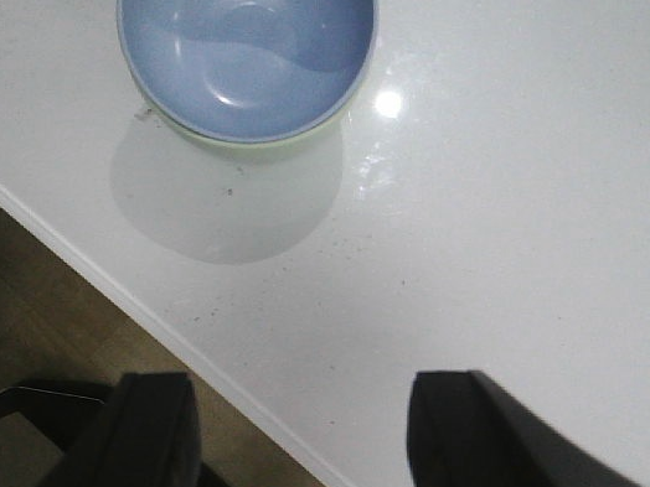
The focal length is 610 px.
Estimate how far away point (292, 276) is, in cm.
35.4
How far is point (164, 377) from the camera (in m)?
0.107
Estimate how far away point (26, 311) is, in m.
1.086
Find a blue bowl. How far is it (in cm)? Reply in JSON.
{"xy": [246, 47], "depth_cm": 39.6}
